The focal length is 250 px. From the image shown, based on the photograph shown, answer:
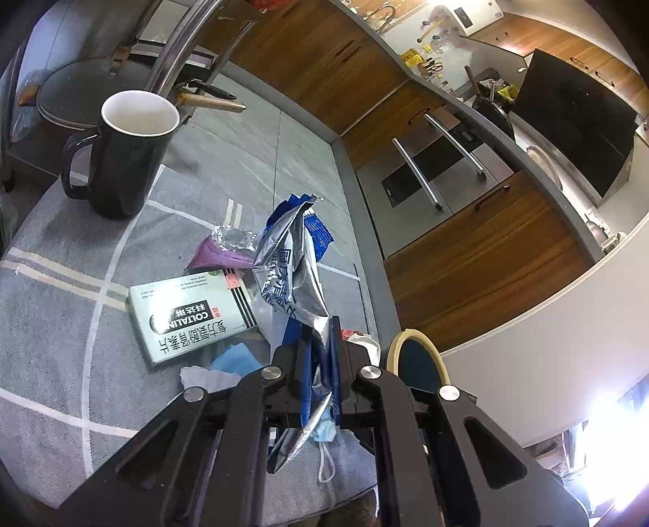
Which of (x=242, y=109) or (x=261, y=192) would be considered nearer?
(x=242, y=109)

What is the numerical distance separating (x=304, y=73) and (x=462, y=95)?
1.29 meters

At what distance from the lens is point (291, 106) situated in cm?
140.4

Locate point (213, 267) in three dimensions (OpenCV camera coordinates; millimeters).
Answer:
(-120, 1, 262)

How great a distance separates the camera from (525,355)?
15.38 inches

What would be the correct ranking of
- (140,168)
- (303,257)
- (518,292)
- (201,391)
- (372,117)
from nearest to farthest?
1. (201,391)
2. (303,257)
3. (140,168)
4. (518,292)
5. (372,117)

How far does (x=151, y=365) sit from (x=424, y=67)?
2246mm

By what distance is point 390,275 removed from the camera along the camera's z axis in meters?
0.92

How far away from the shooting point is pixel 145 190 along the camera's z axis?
0.685 ft

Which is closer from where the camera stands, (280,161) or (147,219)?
(147,219)

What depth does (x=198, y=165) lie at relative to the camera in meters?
0.67

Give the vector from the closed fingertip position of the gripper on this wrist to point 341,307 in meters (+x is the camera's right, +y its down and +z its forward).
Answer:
(0.034, 0.033, 0.279)

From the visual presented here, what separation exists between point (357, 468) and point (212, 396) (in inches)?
12.19

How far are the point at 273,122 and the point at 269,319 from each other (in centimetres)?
129.5

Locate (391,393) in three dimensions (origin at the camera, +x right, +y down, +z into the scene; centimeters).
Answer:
(2.1, 3.7, 6.5)

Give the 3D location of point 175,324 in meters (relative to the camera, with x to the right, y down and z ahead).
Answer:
(-0.135, 0.053, 0.199)

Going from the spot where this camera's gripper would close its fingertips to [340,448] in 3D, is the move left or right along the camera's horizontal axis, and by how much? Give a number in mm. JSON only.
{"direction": "right", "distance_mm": 25}

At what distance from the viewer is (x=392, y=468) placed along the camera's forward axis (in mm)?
38

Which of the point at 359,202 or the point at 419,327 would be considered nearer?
the point at 419,327

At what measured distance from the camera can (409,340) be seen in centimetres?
48.1

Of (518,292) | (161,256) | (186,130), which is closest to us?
(161,256)

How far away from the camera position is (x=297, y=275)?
0.11 metres

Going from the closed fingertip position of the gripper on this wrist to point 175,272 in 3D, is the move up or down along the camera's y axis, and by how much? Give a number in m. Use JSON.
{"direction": "up", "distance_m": 0.028}

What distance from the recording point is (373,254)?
1026 mm

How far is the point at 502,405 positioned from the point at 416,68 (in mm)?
2119

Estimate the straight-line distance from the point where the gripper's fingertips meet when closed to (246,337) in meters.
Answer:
0.16

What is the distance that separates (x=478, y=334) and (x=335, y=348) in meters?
0.69
